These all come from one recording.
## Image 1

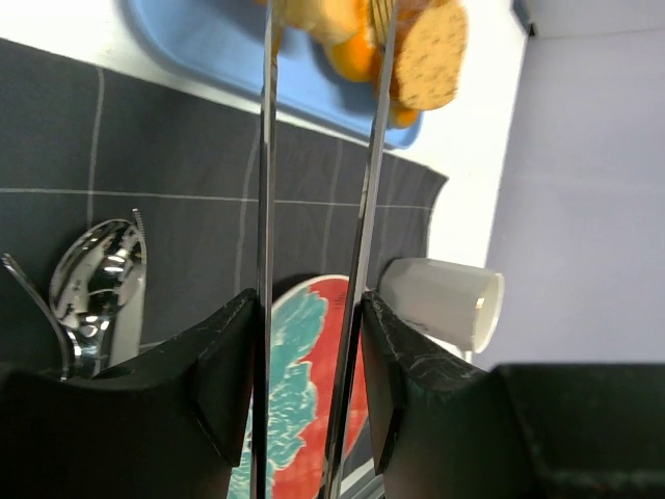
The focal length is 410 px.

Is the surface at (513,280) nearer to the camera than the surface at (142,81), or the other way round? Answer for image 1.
the surface at (142,81)
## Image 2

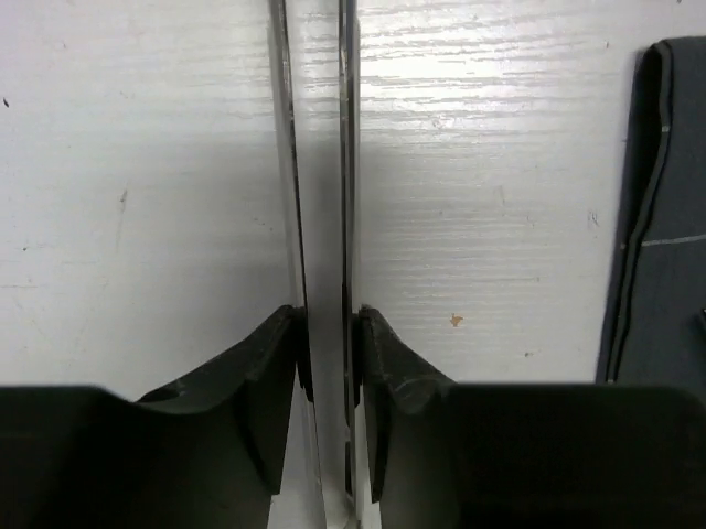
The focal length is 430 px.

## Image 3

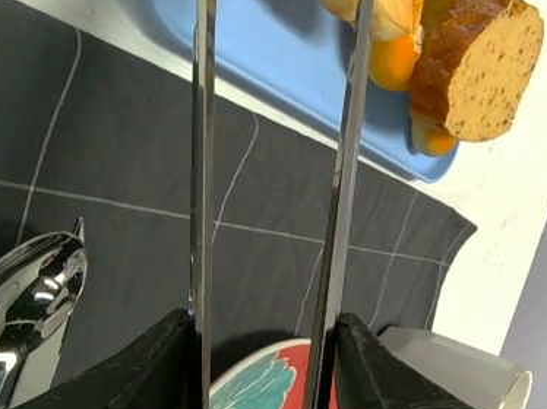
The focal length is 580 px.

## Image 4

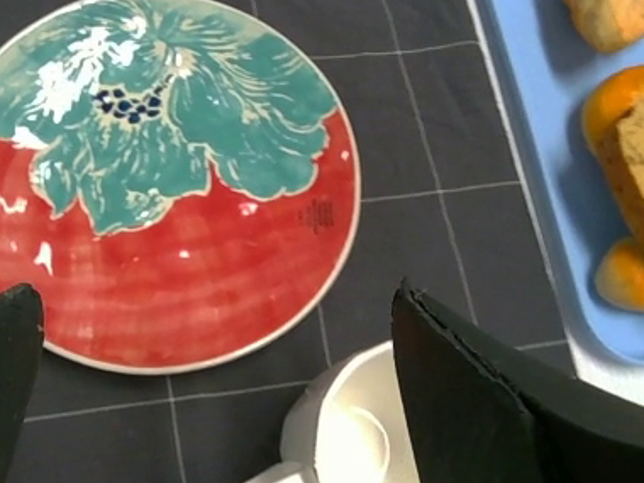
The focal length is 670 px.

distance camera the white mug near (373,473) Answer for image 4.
about 33.4 centimetres
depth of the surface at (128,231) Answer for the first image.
about 19.3 centimetres
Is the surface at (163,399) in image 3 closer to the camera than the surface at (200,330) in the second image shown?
yes
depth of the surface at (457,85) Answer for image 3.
about 31.3 centimetres
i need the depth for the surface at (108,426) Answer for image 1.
about 5.2 centimetres
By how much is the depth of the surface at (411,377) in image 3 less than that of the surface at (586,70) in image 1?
61.4 centimetres
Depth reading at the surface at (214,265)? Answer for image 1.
about 26.7 centimetres
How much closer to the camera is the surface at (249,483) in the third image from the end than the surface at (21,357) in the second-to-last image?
13.0 centimetres
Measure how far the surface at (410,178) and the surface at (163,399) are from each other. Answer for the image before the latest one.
about 34.1 centimetres
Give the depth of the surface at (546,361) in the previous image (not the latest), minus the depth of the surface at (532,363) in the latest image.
67.1 centimetres
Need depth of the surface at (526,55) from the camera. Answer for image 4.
about 45.1 centimetres
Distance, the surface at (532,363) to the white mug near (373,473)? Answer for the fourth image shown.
about 24.6 centimetres
